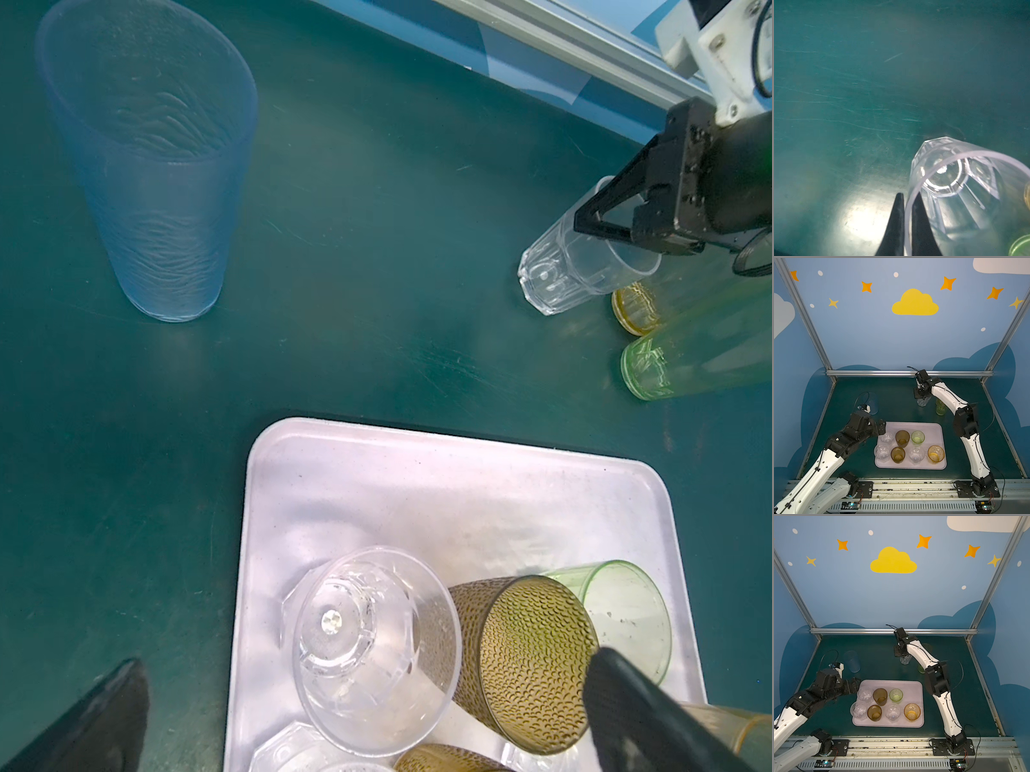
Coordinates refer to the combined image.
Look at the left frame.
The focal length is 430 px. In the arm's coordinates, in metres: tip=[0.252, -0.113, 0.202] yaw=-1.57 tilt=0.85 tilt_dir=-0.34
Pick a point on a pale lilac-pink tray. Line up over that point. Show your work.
Pale lilac-pink tray: at (423, 483)
Spot straight below the gripper: (248, 615)
Error right in the picture: about 0.120 m
Error up in the picture: about 0.081 m
Picture right, in the arm's axes = (cos(yaw), sin(yaw)) = (cos(-1.57), sin(-1.57)) = (0.001, -1.000)
Picture up, in the arm's axes = (-sin(yaw), cos(yaw)) = (1.000, 0.001)
Move = error right * picture right + error up * picture up = 0.120 * (0.001, -1.000) + 0.081 * (1.000, 0.001) = (0.081, -0.120) m
New position = tip + move = (0.252, -0.113) + (0.081, -0.120) = (0.333, -0.233) m
Length of the move = sqrt(0.081^2 + (-0.120)^2) = 0.145 m
Lined up before the move (within 0.02 m)? 0.145 >= 0.02, so no
